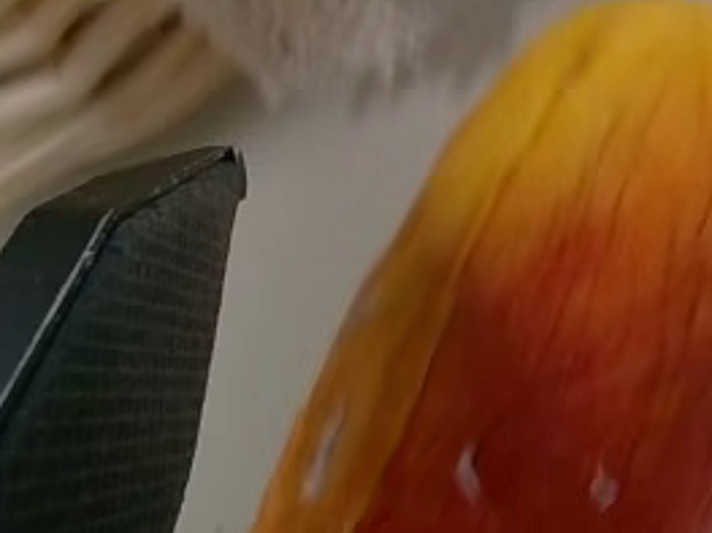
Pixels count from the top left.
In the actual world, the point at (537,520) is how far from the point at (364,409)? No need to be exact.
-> 2 centimetres
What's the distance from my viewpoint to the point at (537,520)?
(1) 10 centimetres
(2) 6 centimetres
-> (1)
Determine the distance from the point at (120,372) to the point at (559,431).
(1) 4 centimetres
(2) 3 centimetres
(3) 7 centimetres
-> (1)
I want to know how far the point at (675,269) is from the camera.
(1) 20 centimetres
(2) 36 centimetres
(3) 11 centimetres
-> (3)
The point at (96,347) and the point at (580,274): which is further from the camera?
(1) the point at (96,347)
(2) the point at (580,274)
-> (2)
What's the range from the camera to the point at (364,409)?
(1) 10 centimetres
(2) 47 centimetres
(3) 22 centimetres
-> (1)
